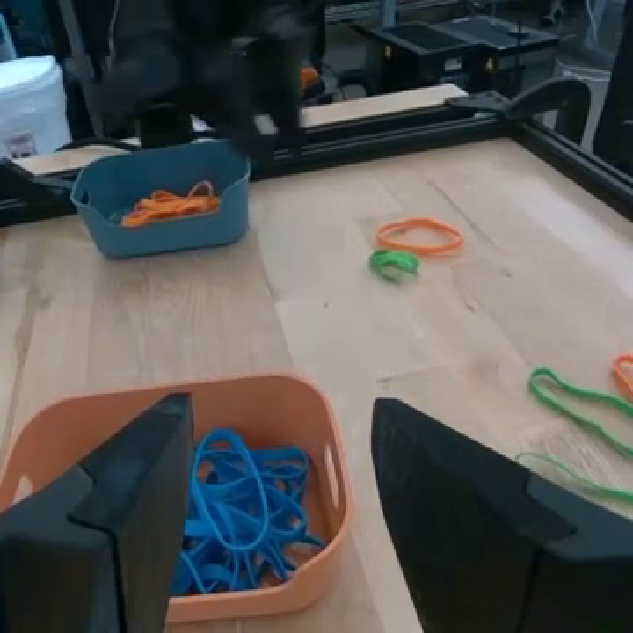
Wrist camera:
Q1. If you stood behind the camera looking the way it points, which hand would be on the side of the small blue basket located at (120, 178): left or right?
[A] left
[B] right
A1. A

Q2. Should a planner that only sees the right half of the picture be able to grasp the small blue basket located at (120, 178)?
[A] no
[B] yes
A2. A

